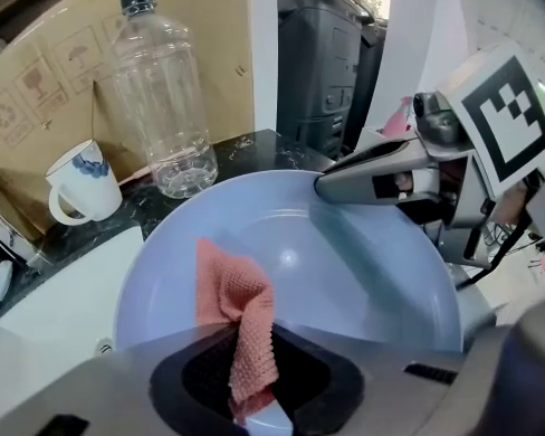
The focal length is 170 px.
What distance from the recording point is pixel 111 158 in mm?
184

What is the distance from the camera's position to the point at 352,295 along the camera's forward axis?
137 millimetres

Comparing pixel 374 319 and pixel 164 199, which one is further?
pixel 164 199

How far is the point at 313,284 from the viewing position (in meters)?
0.143

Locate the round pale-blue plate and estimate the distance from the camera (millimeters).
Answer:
[350,278], 145 millimeters

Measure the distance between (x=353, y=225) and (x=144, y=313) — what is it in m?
0.206

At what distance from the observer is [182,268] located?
0.409ft

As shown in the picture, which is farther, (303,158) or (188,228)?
(303,158)

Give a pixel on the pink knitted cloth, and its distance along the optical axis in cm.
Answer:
(232,301), 9.7 cm

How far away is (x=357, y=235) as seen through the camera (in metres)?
0.169

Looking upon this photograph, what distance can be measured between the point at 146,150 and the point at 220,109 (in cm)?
16.4

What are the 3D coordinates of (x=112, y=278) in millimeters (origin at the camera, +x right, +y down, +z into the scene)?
(-174, 63, 128)

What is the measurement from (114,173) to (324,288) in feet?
1.088

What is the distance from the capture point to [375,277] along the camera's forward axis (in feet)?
0.471

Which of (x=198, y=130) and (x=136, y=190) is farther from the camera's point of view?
(x=136, y=190)

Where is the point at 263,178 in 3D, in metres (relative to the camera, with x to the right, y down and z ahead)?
(-0.009, -0.040, 0.169)

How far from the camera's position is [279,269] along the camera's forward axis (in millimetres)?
148

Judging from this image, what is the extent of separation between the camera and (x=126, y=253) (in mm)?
149

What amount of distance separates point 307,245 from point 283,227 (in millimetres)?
30
